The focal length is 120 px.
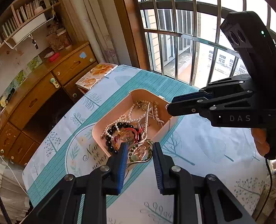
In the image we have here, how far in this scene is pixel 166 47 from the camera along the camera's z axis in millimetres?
1179

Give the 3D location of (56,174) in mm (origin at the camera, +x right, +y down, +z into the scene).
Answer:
(-241, 181, 255)

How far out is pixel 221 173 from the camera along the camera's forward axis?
0.191 meters

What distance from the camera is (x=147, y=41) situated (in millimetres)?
746

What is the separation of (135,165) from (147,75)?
311 millimetres

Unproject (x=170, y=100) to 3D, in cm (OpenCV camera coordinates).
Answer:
(9.3, -3.5, 33.5)

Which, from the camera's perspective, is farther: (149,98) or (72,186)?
(149,98)

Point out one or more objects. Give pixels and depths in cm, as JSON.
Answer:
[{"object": "green-stone pendant", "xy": [140, 151], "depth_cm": 12.6}, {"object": "teal-striped tablecloth", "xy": [206, 146], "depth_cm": 23.7}]

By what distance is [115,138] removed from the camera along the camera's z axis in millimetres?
279

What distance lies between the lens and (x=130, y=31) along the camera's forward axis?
0.627 meters

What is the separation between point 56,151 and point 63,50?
0.957 metres

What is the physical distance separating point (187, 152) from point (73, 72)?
0.872m

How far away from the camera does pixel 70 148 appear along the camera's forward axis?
30.0cm

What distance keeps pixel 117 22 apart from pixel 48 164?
2.787ft

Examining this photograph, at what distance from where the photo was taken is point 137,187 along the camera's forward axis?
0.708ft

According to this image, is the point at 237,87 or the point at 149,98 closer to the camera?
the point at 237,87

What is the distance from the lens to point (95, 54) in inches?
31.94

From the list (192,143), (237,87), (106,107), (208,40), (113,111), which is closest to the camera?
(237,87)
